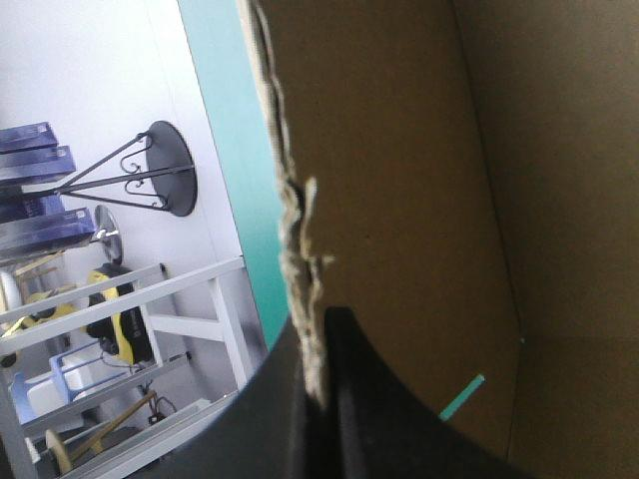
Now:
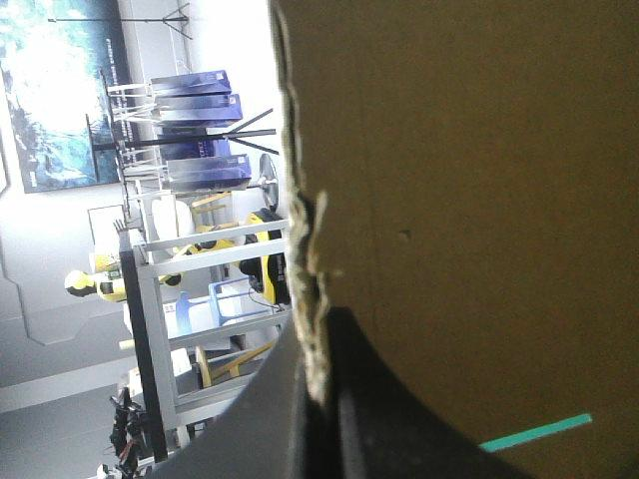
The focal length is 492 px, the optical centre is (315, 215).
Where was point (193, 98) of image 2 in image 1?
[13, 154]
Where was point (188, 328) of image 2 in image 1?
[30, 413]
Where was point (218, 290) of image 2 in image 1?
[61, 363]
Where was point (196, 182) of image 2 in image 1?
[29, 245]
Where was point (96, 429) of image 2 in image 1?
out of view
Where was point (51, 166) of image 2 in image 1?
out of view
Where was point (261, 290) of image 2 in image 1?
[116, 352]
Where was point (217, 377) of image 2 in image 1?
[77, 459]
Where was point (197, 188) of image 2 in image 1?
[30, 251]
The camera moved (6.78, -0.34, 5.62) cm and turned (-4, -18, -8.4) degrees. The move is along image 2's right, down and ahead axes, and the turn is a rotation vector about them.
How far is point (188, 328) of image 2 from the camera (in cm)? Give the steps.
Same point in image 1: (30, 413)
Lens distortion: small
Without the rotation = (30, 413) rotated by (4, 18, 8.4) degrees = (194, 326)
Parallax in x = 194 - 188 = 6 px, too small to triangulate
Depth ~ 458.4 cm
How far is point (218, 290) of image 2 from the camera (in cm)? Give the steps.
Same point in image 1: (61, 363)
Lens distortion: small
Without the rotation = (61, 363) rotated by (4, 18, 8.4) degrees = (223, 290)
Parallax in x = 223 - 218 = 5 px, too small to triangulate
Depth ~ 493.0 cm
